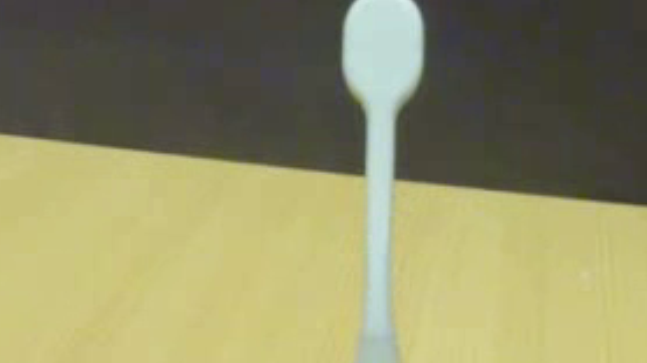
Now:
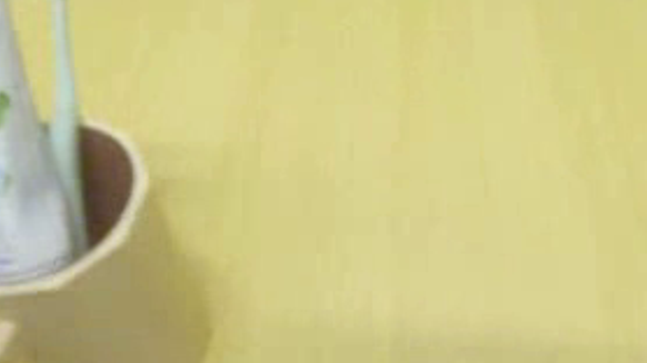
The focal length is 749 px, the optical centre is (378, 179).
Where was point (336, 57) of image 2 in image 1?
out of view
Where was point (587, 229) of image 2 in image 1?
out of view
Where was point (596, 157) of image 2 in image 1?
out of view
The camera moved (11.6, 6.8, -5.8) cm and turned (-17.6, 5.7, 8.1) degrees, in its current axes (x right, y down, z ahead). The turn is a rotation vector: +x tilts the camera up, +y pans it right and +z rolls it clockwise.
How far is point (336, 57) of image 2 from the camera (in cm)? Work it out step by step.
Same point in image 1: out of view, so can't triangulate
Estimated depth ≈ 44.1 cm
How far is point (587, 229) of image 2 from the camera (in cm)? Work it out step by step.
Same point in image 1: out of view, so can't triangulate
Estimated depth ≈ 34.0 cm
